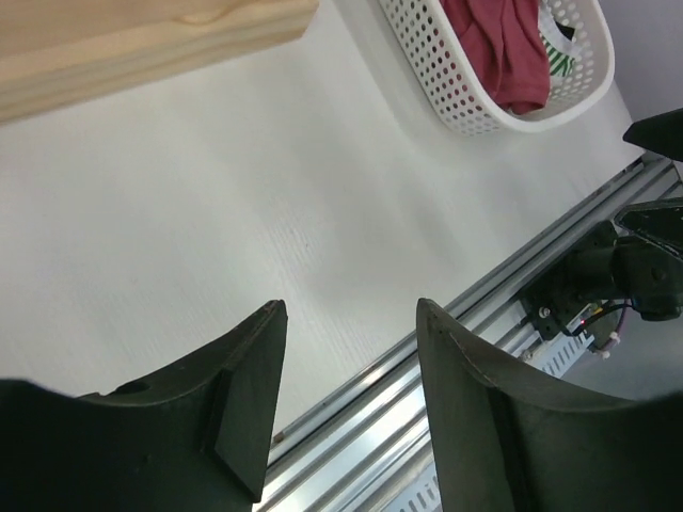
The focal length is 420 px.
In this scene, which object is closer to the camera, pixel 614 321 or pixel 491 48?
pixel 491 48

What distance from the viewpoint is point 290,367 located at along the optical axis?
1.186 ft

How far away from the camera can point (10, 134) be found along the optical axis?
294mm

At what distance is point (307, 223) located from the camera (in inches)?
15.06

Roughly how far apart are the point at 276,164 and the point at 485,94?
0.654 feet

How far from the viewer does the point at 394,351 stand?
16.05 inches

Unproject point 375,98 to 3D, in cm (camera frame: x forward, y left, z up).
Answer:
(43.0, -2.9, 16.3)

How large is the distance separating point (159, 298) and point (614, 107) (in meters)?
0.665

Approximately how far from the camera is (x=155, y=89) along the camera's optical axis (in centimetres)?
33.9

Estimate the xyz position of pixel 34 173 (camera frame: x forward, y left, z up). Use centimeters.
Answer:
(29.7, 22.5, 6.0)

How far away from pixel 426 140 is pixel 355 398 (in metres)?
0.278

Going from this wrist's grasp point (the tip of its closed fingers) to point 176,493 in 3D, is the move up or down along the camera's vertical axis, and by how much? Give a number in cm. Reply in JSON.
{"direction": "down", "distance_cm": 1.8}

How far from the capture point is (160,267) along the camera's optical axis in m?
0.326

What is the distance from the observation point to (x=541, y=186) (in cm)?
52.4

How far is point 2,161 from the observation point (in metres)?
0.290

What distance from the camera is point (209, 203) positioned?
1.141 ft

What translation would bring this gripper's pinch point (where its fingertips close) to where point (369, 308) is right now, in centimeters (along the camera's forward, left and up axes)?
(25.1, -2.1, -3.1)

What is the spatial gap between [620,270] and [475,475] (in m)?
0.461

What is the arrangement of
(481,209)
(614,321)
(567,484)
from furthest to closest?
(614,321) → (481,209) → (567,484)

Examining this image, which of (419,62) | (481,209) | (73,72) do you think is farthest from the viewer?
(481,209)

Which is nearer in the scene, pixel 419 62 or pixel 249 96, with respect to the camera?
pixel 249 96

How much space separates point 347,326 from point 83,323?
21.2 cm

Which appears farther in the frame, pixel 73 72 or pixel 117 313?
pixel 117 313

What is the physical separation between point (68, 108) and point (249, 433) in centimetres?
32.2

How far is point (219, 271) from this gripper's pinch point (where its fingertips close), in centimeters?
22.3

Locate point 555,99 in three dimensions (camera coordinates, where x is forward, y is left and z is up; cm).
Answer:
(48.5, -24.5, 18.4)

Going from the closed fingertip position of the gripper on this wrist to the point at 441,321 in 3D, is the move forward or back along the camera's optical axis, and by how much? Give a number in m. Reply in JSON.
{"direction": "back", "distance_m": 0.030}
